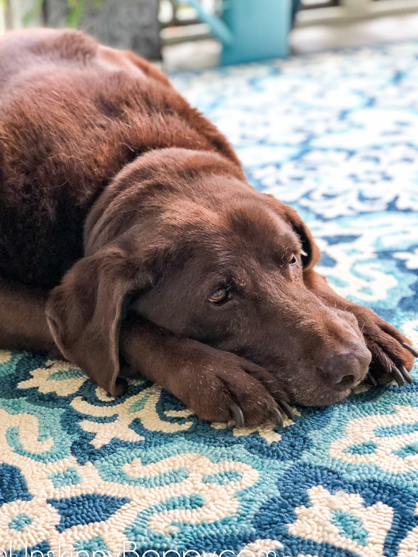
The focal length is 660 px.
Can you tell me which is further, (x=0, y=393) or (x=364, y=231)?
(x=364, y=231)

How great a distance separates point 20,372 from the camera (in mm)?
1662

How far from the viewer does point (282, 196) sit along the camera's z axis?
270 centimetres

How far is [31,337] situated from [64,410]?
25cm

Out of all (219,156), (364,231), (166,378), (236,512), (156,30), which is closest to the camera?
(236,512)

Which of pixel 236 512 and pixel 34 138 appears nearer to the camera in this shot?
pixel 236 512

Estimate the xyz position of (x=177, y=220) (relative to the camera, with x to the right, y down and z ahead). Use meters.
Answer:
(-0.07, -0.13, 1.47)

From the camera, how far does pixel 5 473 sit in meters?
1.32

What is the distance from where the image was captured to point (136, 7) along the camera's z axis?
16.0 ft

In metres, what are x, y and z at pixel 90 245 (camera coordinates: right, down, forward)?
(-0.29, -0.08, 1.60)

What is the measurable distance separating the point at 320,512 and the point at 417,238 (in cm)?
131

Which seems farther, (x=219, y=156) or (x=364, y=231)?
(x=364, y=231)

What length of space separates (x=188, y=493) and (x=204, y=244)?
51cm

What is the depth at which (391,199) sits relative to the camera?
8.47 feet

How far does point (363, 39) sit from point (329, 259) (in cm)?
419

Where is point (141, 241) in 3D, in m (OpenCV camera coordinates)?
(-0.15, -0.08, 1.47)

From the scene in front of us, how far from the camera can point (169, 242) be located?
1.44 metres

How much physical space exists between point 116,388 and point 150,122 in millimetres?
732

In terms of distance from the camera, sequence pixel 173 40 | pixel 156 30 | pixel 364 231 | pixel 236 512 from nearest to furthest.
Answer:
pixel 236 512 → pixel 364 231 → pixel 156 30 → pixel 173 40

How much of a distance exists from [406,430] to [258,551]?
1.43ft

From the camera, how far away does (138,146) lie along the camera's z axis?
172 centimetres

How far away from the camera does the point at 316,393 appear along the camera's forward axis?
4.51 feet

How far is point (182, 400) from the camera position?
144 cm
